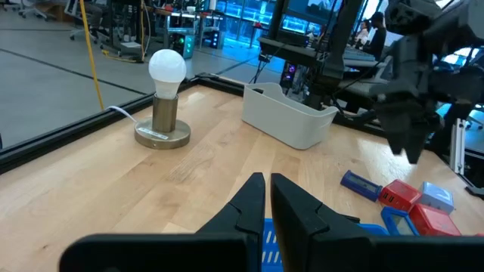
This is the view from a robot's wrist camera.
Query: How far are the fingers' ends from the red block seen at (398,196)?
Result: 366 millimetres.
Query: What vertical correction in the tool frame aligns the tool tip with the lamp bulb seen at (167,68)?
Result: 29 millimetres up.
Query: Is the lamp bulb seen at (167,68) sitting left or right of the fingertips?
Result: Left.
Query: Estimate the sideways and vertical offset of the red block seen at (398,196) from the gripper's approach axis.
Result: 233 millimetres right and 161 millimetres down.
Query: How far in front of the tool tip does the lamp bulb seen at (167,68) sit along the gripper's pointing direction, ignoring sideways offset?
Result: 297 millimetres.
